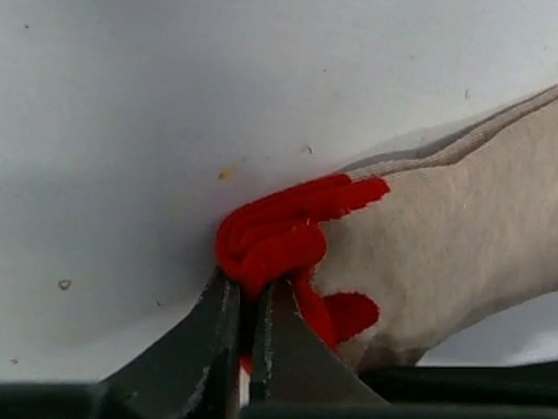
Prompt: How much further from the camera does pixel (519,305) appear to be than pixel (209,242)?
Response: 8.7 cm.

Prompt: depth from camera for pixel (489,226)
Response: 18.3 cm.

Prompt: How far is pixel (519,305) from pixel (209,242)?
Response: 14.4 cm.

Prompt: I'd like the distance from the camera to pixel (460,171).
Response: 17.0 cm.

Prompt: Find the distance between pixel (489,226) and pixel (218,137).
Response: 9.2 cm.

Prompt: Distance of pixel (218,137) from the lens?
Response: 13.7 cm.

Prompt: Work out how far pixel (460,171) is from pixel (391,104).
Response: 3.1 cm.

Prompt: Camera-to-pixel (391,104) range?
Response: 15.5 cm.

